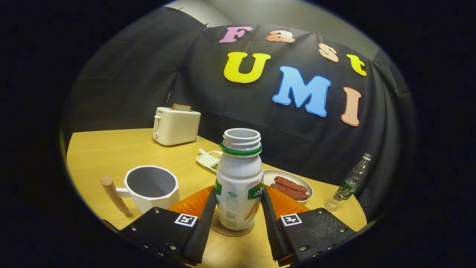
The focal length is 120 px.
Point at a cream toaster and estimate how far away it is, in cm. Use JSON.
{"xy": [175, 125], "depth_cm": 50.3}
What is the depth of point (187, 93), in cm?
94.3
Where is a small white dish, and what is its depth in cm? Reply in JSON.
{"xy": [209, 159], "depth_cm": 42.7}
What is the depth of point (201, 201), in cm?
10.1
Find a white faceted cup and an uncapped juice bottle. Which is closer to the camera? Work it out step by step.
White faceted cup: at (151, 189), depth ≈ 14.6 cm
Uncapped juice bottle: at (239, 182), depth ≈ 10.4 cm
Comparison: 10.4 < 14.6
Closer: uncapped juice bottle
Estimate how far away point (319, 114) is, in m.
0.594
